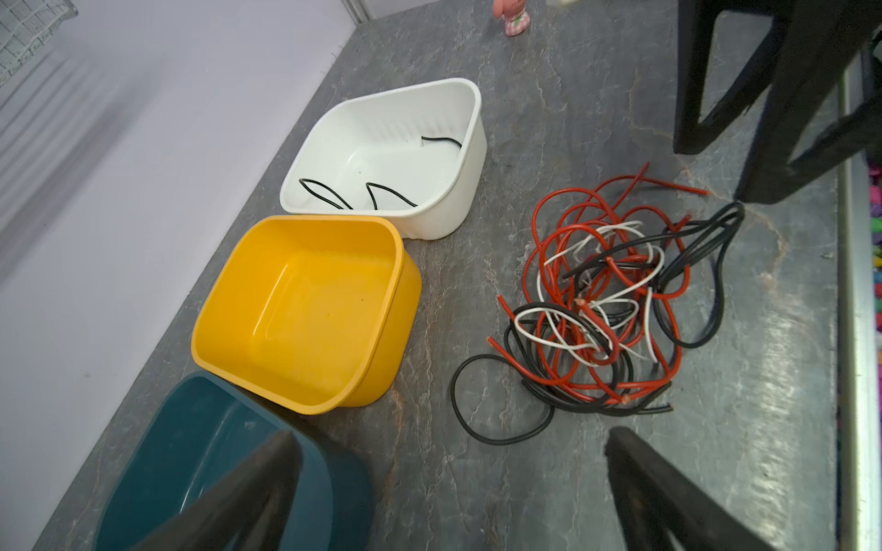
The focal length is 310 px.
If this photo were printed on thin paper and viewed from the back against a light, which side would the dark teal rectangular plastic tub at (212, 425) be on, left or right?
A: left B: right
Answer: B
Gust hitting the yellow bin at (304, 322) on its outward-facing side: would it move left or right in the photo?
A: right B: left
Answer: A
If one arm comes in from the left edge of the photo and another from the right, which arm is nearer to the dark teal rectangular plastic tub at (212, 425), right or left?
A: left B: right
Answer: A
